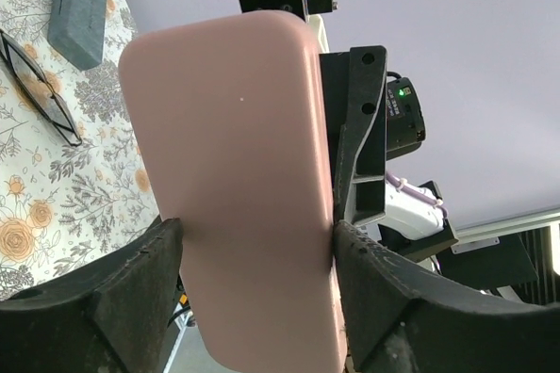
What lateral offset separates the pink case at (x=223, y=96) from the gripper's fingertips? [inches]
0.4 in left or so.
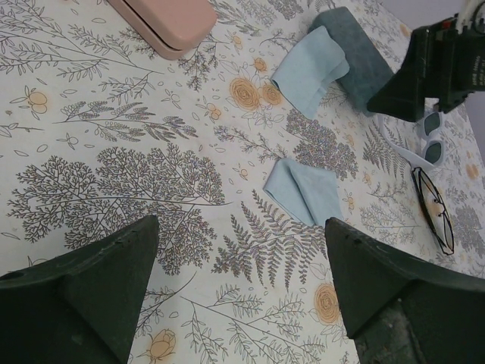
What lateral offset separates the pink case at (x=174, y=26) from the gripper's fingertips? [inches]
2.3 in left or so.
